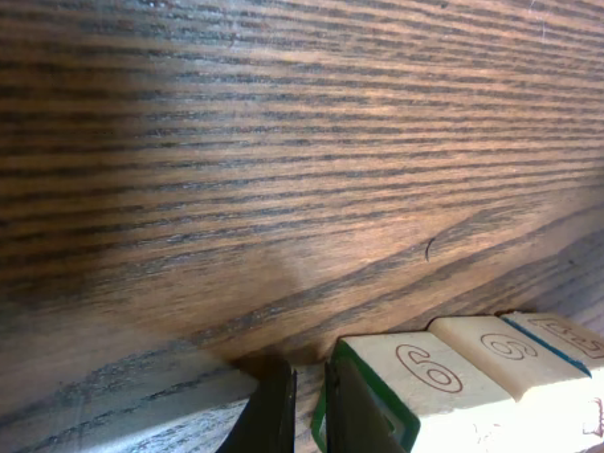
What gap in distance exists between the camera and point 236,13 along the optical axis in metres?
0.067

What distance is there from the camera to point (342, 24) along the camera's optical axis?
7.6 cm

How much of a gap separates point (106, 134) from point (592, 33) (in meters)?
0.119

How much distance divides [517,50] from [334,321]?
7.6cm

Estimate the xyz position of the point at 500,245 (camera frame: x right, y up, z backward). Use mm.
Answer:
(57, -6, -123)

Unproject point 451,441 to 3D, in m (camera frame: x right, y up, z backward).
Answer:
(0.030, -0.043, -0.085)

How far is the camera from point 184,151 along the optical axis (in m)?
0.071

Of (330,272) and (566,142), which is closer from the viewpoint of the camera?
(330,272)

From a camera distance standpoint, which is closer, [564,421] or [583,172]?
[564,421]

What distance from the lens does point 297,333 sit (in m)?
0.097

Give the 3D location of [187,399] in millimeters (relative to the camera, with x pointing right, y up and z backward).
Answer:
(-24, -36, -89)

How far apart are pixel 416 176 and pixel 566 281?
0.091m

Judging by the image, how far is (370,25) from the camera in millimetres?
78

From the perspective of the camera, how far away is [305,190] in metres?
0.084

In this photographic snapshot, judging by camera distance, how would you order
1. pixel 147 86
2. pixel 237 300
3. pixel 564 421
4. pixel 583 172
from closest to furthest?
pixel 147 86 < pixel 237 300 < pixel 564 421 < pixel 583 172

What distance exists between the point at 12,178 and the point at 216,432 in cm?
6.8

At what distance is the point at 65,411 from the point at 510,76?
0.117 meters

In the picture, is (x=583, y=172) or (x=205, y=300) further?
(x=583, y=172)

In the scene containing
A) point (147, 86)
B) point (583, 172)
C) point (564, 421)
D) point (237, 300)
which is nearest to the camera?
point (147, 86)

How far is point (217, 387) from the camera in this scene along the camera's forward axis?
3.62 inches

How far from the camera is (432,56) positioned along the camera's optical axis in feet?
0.287

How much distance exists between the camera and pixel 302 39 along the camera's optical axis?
7.3 cm

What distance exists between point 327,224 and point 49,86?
0.054 m
